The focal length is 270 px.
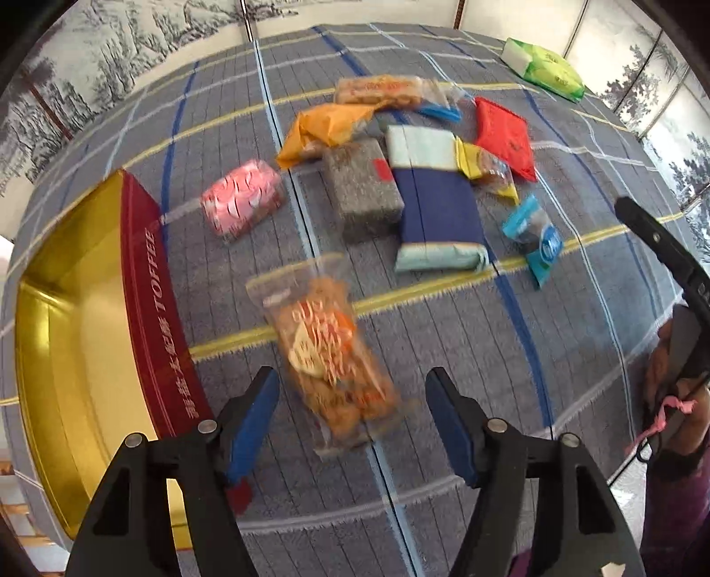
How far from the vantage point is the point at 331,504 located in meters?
0.12

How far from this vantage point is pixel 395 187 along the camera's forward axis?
141mm

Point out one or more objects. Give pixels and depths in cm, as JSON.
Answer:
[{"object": "red packet", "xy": [503, 135], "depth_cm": 17.6}, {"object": "navy pack", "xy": [437, 208], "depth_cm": 14.8}, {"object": "orange packet", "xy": [326, 126], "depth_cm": 14.4}, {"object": "pink packet", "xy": [242, 202], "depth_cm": 14.2}, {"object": "grey block", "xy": [362, 189], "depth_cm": 14.0}, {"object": "orange label", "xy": [330, 350], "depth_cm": 12.1}]

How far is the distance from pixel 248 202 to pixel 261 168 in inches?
0.96

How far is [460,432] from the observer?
7.4cm

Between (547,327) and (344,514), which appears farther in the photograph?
(547,327)

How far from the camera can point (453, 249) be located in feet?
0.46

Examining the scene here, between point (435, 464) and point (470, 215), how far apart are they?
0.14m

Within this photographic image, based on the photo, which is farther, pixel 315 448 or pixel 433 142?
pixel 433 142

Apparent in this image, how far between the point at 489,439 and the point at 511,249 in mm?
136

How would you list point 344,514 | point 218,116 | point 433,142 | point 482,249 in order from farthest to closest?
point 218,116, point 433,142, point 482,249, point 344,514

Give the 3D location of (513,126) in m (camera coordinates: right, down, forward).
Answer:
(0.152, -0.166, 0.186)

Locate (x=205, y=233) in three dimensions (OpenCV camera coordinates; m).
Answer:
(-0.099, -0.046, 0.161)

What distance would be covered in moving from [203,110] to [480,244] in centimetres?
30.0

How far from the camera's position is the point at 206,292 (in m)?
0.15

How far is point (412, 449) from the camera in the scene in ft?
0.41

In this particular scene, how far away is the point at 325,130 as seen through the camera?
14.4cm

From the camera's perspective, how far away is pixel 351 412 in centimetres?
11.8
